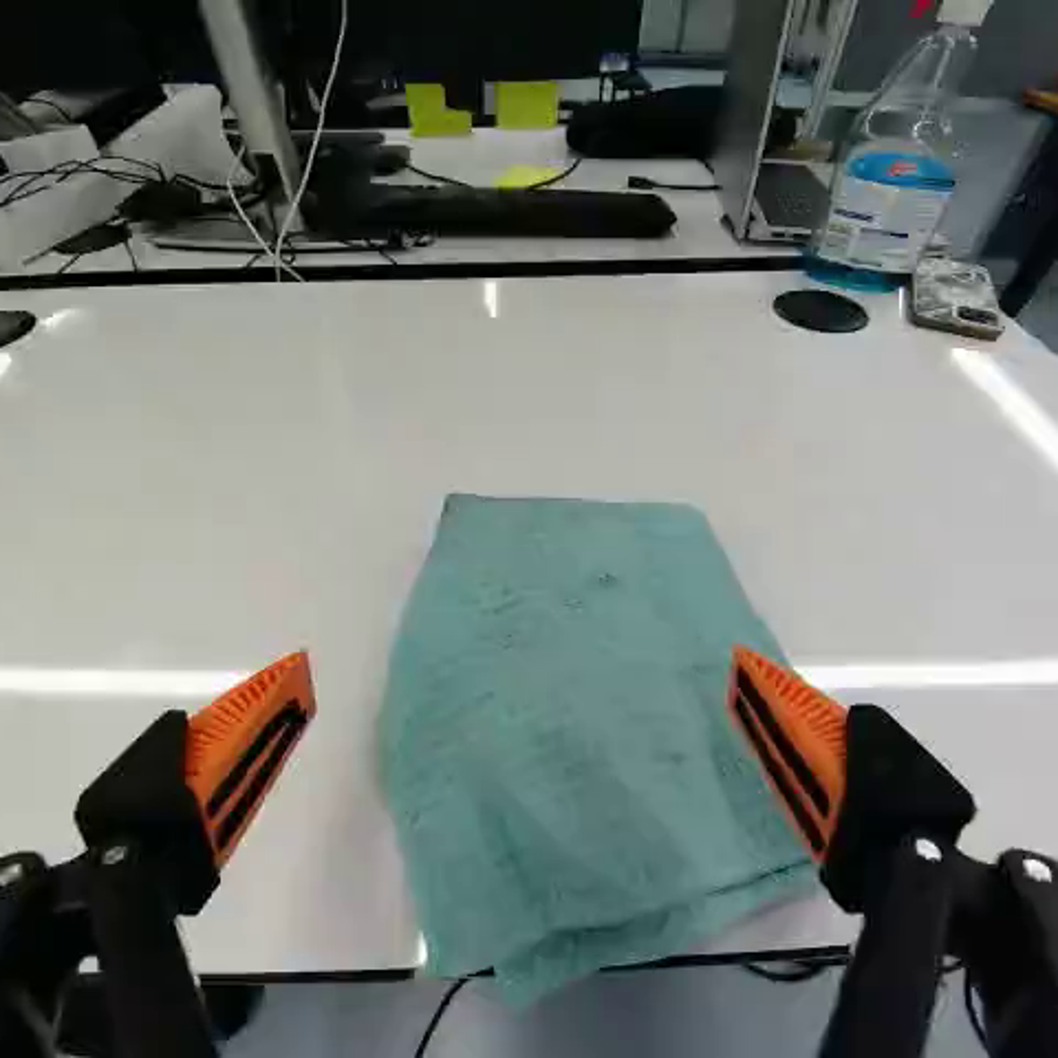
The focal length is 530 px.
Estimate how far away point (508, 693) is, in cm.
23.0
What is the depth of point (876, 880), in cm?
10.0
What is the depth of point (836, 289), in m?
0.560
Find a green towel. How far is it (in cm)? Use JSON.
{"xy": [589, 821], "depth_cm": 19.7}
